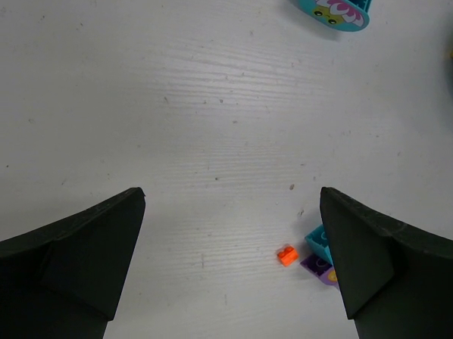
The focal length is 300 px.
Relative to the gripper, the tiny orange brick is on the right.
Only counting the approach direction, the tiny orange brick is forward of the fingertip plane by 2.0 cm.
